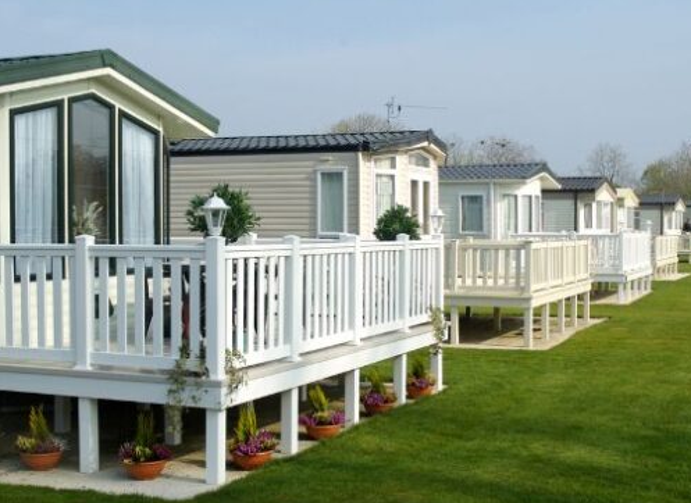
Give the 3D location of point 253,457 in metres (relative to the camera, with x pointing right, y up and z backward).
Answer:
(-0.59, -1.34, -6.80)

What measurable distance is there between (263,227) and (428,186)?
153 inches

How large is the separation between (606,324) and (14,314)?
11033 mm

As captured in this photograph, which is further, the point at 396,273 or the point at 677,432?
the point at 396,273

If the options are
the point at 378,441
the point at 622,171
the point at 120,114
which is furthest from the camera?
the point at 622,171

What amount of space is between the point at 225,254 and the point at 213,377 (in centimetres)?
74

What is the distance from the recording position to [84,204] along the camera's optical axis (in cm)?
865

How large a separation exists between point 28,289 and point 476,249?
7.76 meters

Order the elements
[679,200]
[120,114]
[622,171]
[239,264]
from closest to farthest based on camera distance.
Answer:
[239,264] < [120,114] < [679,200] < [622,171]

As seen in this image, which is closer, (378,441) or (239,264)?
(239,264)

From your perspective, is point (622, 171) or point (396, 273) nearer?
point (396, 273)

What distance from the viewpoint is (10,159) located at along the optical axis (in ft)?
25.9

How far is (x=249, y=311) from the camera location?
6648 millimetres

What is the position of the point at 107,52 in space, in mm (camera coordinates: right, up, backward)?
(-1928, 1619, -8504)

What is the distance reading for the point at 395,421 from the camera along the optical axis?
27.9 ft

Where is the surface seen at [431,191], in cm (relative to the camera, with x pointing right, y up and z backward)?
(169, 119, -2047)

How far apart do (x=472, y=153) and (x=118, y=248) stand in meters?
65.7

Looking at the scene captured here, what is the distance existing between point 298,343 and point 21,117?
9.19ft

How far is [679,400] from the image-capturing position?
936cm

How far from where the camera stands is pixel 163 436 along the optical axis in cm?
783

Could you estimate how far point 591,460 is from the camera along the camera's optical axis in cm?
701

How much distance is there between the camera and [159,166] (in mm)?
9763

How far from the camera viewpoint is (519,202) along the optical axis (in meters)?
26.4
